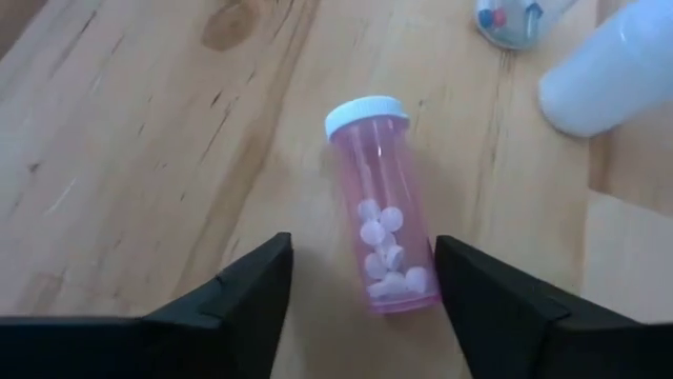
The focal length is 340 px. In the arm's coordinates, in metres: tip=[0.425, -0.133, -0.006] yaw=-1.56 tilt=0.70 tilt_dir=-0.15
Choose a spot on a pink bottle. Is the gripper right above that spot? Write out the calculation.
Pink bottle: pixel (381, 244)
Where the gripper would land: (370, 251)
Error right in the image ≈ 0.002 m
Error up in the image ≈ 0.001 m
Image right, in the arm's axes = (cos(yaw), sin(yaw)) = (cos(-1.56), sin(-1.56)) = (0.011, -1.000)
Image up, in the arm's axes = (-sin(yaw), cos(yaw)) = (1.000, 0.011)
Move = error right × image right + error up × image up = 0.002 × (0.011, -1.000) + 0.001 × (1.000, 0.011) = (0.001, -0.002) m
Target = tip + move = (0.425, -0.133) + (0.001, -0.002) = (0.426, -0.135) m
Length of the move = √(0.001² + (-0.002)²) = 0.002 m
Lined up (within 0.02 m)? 0.002 < 0.02, so yes
